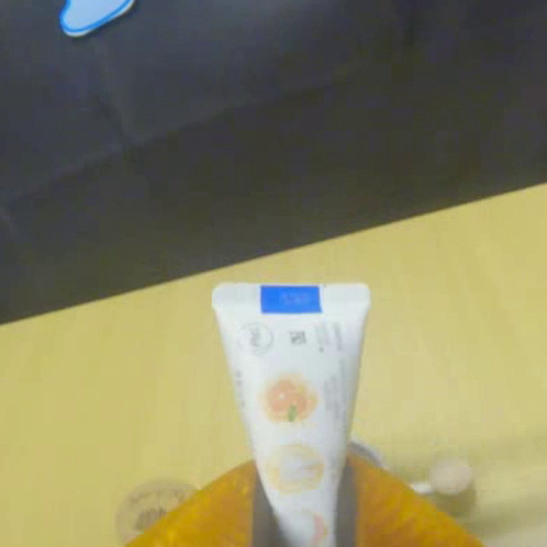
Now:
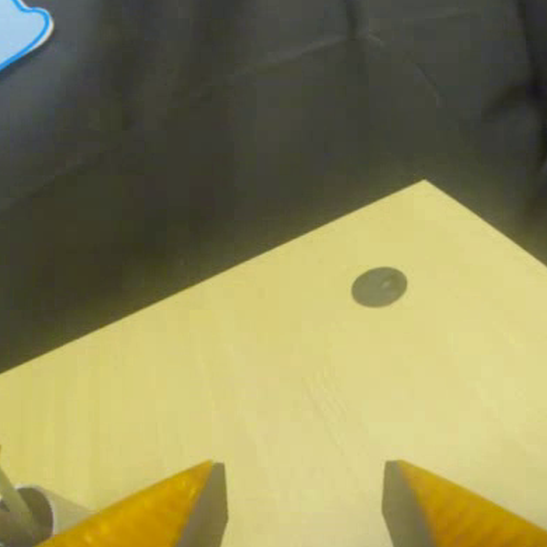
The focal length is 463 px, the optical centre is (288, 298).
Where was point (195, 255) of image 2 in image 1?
[443, 182]
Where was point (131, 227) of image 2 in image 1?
[386, 142]
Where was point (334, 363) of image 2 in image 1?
out of view
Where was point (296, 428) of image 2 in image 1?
out of view
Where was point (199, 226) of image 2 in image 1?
[456, 154]
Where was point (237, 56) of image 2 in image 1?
out of view
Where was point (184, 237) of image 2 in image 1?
[437, 162]
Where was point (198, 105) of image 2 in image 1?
[482, 35]
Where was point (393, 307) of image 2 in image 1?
out of view
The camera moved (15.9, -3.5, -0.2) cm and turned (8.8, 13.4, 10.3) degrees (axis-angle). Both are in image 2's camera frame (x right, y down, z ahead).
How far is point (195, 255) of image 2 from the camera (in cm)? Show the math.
Match in image 1: (443, 182)
Lens distortion: too large to triangulate
Depth by eye ≈ 59.8 cm
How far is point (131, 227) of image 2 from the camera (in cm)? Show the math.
Match in image 1: (386, 142)
Lens distortion: too large to triangulate
Depth by eye ≈ 55.8 cm
